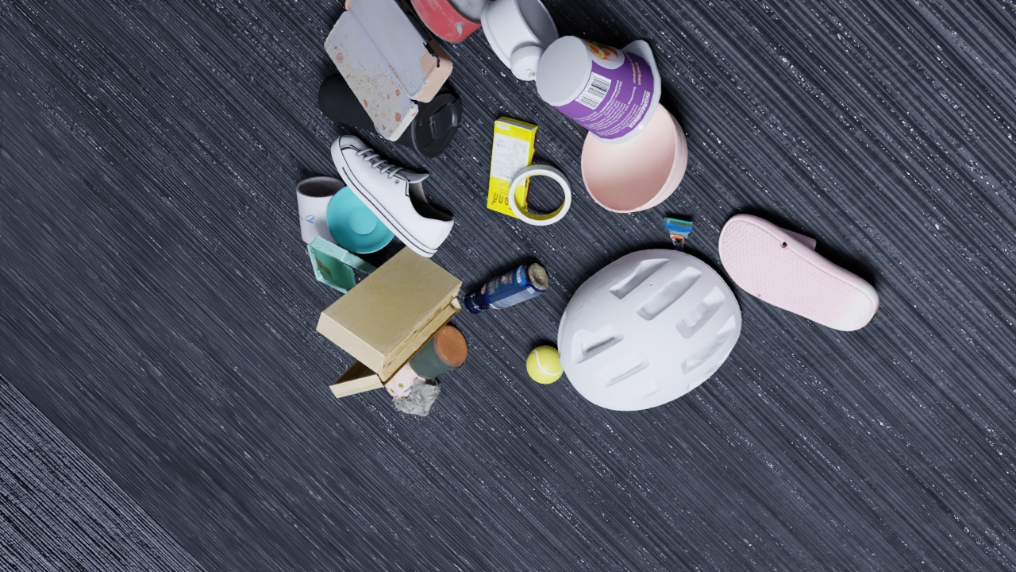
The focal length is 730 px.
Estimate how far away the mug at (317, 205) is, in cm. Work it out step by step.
Edges: (311, 177), (310, 242)
True size across the view: about 11.8 cm
Size in pixels = sqrt((311 - 310)^2 + (242 - 177)^2) = 65 px
Depth = focal length * true size / size in pixels = 730 * 11.8 / 65 = 132.5 cm
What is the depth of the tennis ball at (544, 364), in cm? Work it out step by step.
Edges: (544, 344), (544, 384)
True size across the view: about 6.9 cm
Size in pixels = 384 - 344 = 40 px
Depth = focal length * true size / size in pixels = 730 * 6.9 / 40 = 125.9 cm
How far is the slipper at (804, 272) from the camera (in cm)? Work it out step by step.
Edges: (719, 239), (879, 305)
True size across the view: about 23.0 cm
Size in pixels = sqrt((879 - 719)^2 + (305 - 239)^2) = 173 px
Depth = focal length * true size / size in pixels = 730 * 23.0 / 173 = 97.1 cm
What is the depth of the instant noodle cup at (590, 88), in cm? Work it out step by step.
Edges: (536, 88), (661, 88)
True size across the view: about 15.5 cm
Size in pixels = 661 - 536 = 125 px
Depth = focal length * true size / size in pixels = 730 * 15.5 / 125 = 90.5 cm
